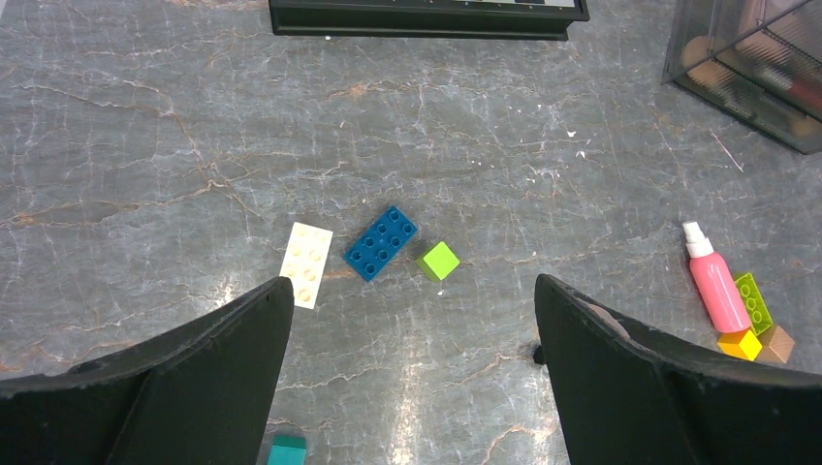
Question: Distance from the end of the fingers to the blue block at (392,230), please.
a) 21.6 centimetres
b) 13.5 centimetres
Answer: a

Question: Which direction, left or right, aligns the end effector with the green cube at (437,262)?
a) right
b) left
Answer: a

Question: Along the line the hand is pointing, how far ahead of the fingertips does the green cube at (437,262) lie?
a) 12.7 centimetres
b) 21.6 centimetres
c) 7.5 centimetres
d) 4.4 centimetres
Answer: a

